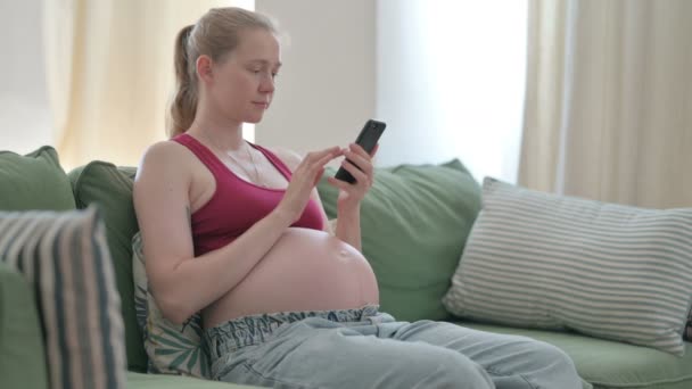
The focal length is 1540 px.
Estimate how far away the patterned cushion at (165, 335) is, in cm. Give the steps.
Opposite edges: (138, 232), (169, 373)
True span ≈ 26.7 cm
Span in the image = √((169 − 138)² + (373 − 232)²) = 144 px
Distance = focal length × true span / span in the image = 1540 × 26.7 / 144 = 285.5 cm
